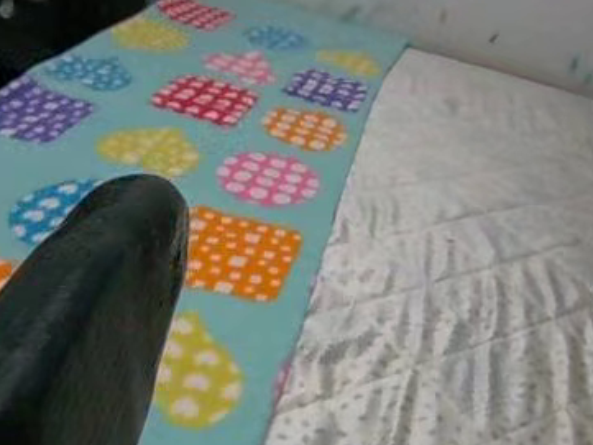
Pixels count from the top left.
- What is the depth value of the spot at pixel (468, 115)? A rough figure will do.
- 113 cm
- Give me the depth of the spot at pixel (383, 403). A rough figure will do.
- 56 cm
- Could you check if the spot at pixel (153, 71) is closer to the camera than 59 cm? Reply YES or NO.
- NO
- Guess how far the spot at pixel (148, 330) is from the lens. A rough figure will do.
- 9 cm
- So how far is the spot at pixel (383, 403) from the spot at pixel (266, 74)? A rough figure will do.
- 68 cm
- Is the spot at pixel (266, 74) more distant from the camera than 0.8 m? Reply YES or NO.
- YES
